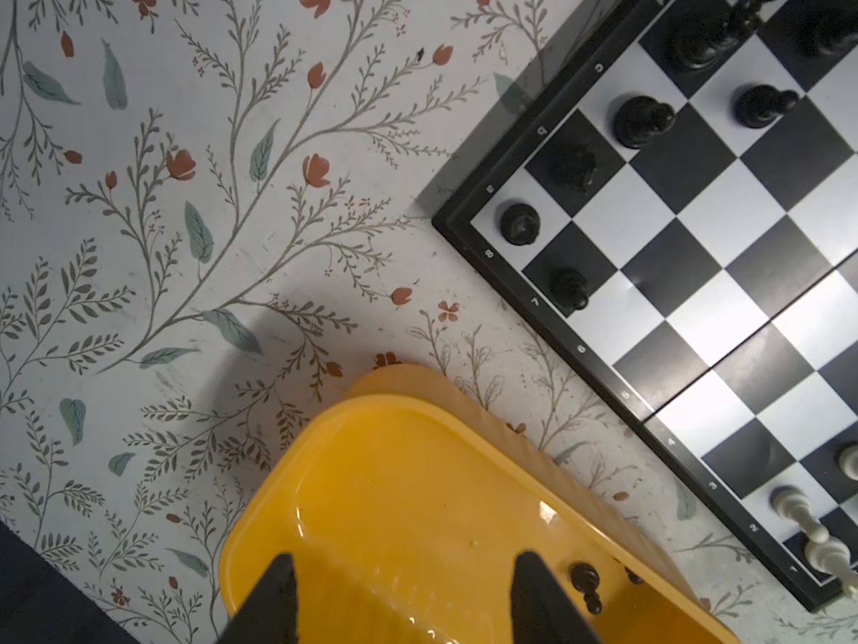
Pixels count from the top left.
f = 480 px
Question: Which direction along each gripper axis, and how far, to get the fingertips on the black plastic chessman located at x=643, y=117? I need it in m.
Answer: Shift 0.098 meters right, 0.067 meters up and 0.137 meters forward.

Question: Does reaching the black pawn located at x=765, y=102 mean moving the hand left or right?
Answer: Hmm, right.

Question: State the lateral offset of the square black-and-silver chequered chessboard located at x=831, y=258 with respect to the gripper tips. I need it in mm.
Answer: From here, 191 millimeters right.

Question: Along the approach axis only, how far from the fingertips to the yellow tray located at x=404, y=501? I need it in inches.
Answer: About 5.7 inches along the axis.

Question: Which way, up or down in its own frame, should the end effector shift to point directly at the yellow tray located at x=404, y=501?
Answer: To aim directly at the yellow tray located at x=404, y=501, the end effector must shift, in its own frame, down.

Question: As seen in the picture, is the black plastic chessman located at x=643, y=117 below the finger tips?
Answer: No.

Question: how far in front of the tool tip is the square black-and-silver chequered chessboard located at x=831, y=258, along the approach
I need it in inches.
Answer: Roughly 5.2 inches ahead of the tips.

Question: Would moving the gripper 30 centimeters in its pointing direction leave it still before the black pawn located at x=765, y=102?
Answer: no

